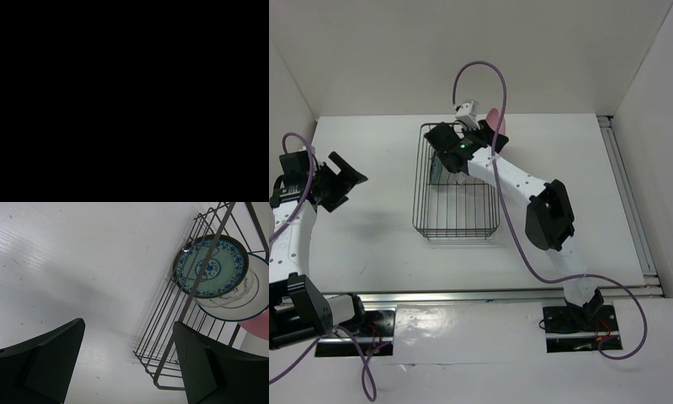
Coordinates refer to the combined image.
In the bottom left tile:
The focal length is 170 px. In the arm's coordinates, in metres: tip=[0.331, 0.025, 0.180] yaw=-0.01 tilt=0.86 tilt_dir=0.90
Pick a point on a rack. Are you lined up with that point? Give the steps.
Rack: pixel (168, 329)
Going straight down, the gripper lands at: (73, 294)
Error right in the picture ≈ 0.240 m
Error up in the picture ≈ -0.119 m
Picture right, in the arm's axes = (cos(yaw), sin(yaw)) = (cos(-0.01), sin(-0.01)) = (1.000, -0.010)
Picture up, in the arm's axes = (-sin(yaw), cos(yaw)) = (0.010, 1.000)
Move = error right × picture right + error up × picture up = 0.240 × (1.000, -0.010) + (-0.119) × (0.010, 1.000) = (0.239, -0.121) m
Target = tip + move = (0.331, 0.025) + (0.239, -0.121) = (0.570, -0.096) m
Distance to move = √(0.239² + (-0.121)²) = 0.268 m
Lined up (within 0.02 m)? 0.268 ≥ 0.02, so no
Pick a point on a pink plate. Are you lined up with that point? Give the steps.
Pink plate: pixel (258, 329)
Going straight down, the gripper lands at: (73, 294)
Error right in the picture ≈ 0.355 m
Error up in the picture ≈ -0.088 m
Picture right, in the arm's axes = (cos(yaw), sin(yaw)) = (cos(-0.01), sin(-0.01)) = (1.000, -0.010)
Picture up, in the arm's axes = (-sin(yaw), cos(yaw)) = (0.010, 1.000)
Move = error right × picture right + error up × picture up = 0.355 × (1.000, -0.010) + (-0.088) × (0.010, 1.000) = (0.354, -0.092) m
Target = tip + move = (0.331, 0.025) + (0.354, -0.092) = (0.685, -0.067) m
Distance to move = √(0.354² + (-0.092)²) = 0.366 m
Lined up (within 0.02 m)? 0.366 ≥ 0.02, so no
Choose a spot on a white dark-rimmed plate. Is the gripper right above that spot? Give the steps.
White dark-rimmed plate: pixel (248, 303)
Going straight down, the gripper lands at: (73, 294)
Error right in the picture ≈ 0.355 m
Error up in the picture ≈ -0.035 m
Picture right, in the arm's axes = (cos(yaw), sin(yaw)) = (cos(-0.01), sin(-0.01)) = (1.000, -0.010)
Picture up, in the arm's axes = (-sin(yaw), cos(yaw)) = (0.010, 1.000)
Move = error right × picture right + error up × picture up = 0.355 × (1.000, -0.010) + (-0.035) × (0.010, 1.000) = (0.355, -0.039) m
Target = tip + move = (0.331, 0.025) + (0.355, -0.039) = (0.686, -0.014) m
Distance to move = √(0.355² + (-0.039)²) = 0.357 m
Lined up (within 0.02 m)? 0.357 ≥ 0.02, so no
